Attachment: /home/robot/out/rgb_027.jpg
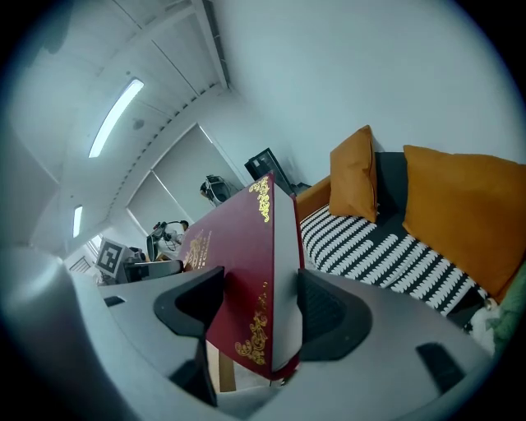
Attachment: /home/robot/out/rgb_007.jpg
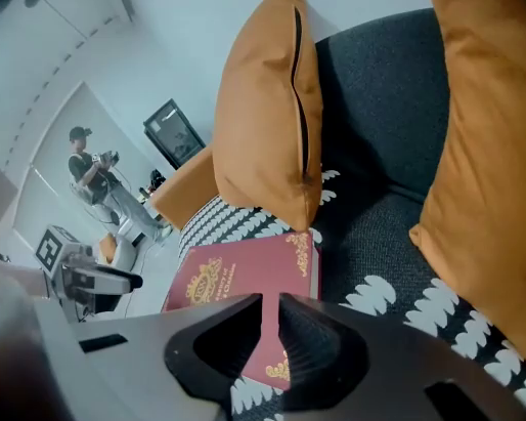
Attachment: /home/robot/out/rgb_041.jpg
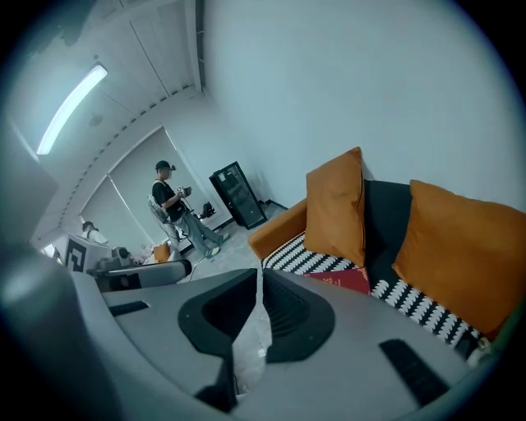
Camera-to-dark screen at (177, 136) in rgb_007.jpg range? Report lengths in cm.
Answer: Approx. 140.6 cm
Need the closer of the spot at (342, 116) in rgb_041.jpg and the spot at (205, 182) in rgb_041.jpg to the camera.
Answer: The spot at (342, 116) in rgb_041.jpg
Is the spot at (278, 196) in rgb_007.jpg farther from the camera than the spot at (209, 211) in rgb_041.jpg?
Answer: Nope
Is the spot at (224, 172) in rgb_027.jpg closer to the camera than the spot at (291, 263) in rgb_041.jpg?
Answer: Nope
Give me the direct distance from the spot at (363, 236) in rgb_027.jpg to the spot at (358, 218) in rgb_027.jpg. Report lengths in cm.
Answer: Approx. 14.4 cm
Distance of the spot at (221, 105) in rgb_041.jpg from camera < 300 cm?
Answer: Yep
